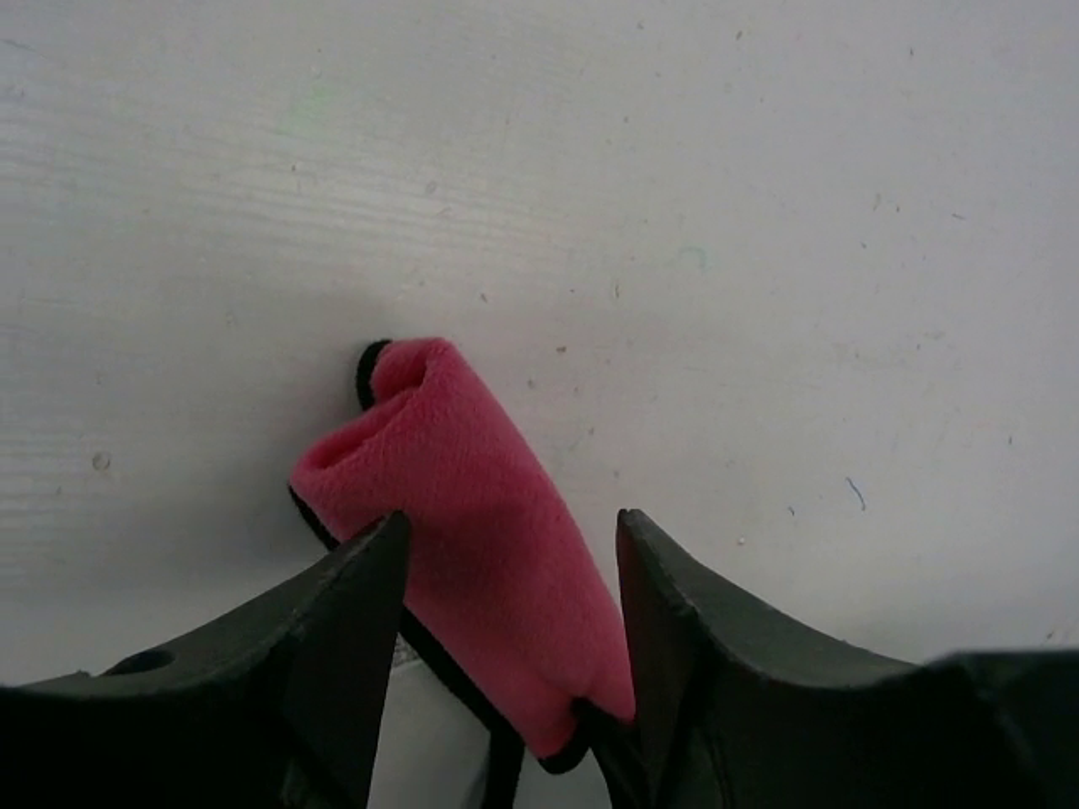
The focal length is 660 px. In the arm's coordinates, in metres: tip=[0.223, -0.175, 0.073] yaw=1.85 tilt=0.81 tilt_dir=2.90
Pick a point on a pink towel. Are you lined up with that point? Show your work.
Pink towel: pixel (508, 589)
Where the gripper would land if lowered straight down: (482, 496)
Error right in the image ≈ 0.011 m
Error up in the image ≈ -0.030 m
Image right, in the arm's axes = (cos(yaw), sin(yaw)) = (cos(1.85), sin(1.85)) = (-0.276, 0.961)
Image up, in the arm's axes = (-sin(yaw), cos(yaw)) = (-0.961, -0.276)
Move = error right × image right + error up × image up = 0.011 × (-0.276, 0.961) + (-0.030) × (-0.961, -0.276) = (0.026, 0.019) m
Target = tip + move = (0.223, -0.175) + (0.026, 0.019) = (0.249, -0.156) m
Length of the move = √(0.026² + 0.019²) = 0.032 m
Lined up (within 0.02 m)? 0.032 ≥ 0.02, so no
